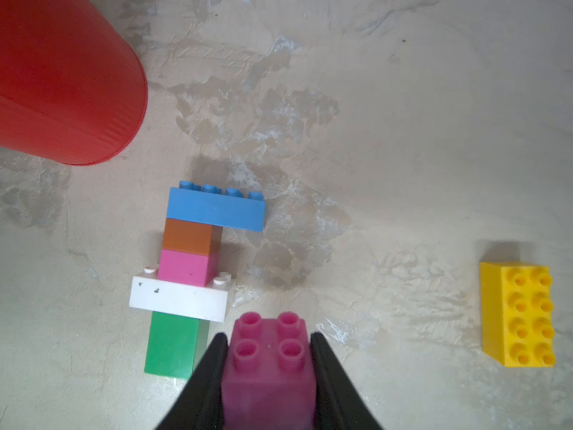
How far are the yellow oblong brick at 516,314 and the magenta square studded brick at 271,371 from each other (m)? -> 0.194 m
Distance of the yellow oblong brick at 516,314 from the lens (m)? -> 0.179 m
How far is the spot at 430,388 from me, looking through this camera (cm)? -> 19.6 cm
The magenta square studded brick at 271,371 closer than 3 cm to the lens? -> Nope
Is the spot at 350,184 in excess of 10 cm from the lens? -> Yep
